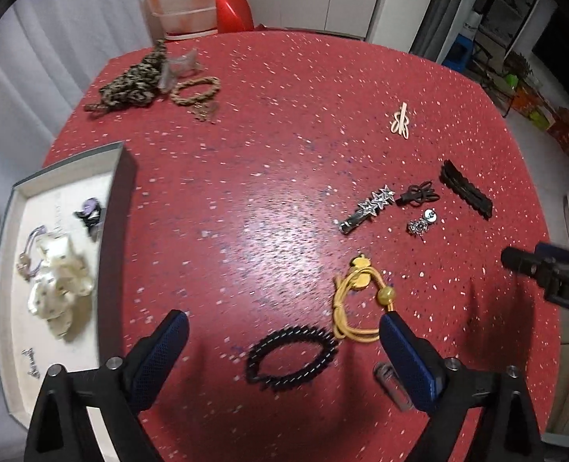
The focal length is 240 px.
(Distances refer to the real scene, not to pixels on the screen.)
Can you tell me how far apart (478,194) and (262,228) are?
230 mm

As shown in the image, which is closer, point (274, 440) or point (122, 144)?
point (274, 440)

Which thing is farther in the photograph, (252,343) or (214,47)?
(214,47)

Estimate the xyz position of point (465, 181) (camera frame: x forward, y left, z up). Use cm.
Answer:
(20.2, -19.2, 5.5)

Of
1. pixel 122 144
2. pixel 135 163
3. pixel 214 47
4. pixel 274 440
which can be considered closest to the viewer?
pixel 274 440

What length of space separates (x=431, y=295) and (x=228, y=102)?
26.6cm

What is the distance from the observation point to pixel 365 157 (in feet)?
0.682

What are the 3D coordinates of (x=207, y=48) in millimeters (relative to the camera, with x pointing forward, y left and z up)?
(278, 115, 281)

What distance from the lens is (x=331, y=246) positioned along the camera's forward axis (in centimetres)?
17.7

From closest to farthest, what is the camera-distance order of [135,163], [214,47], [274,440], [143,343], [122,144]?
[143,343]
[274,440]
[122,144]
[135,163]
[214,47]

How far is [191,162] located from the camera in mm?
197

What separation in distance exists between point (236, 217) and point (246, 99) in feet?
0.455

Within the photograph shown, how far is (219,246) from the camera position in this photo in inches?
6.79

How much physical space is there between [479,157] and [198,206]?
33.3 cm

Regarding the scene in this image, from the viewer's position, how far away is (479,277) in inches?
6.83

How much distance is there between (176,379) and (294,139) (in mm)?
220

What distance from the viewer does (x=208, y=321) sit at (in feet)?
0.504

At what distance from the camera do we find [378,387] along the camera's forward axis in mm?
141

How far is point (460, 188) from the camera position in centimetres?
20.1

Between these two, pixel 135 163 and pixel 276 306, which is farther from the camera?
pixel 135 163

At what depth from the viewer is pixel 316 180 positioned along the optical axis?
0.642 ft

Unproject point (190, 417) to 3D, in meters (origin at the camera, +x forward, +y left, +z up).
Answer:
(0.127, 0.068, -0.133)

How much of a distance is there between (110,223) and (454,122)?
15.77 inches
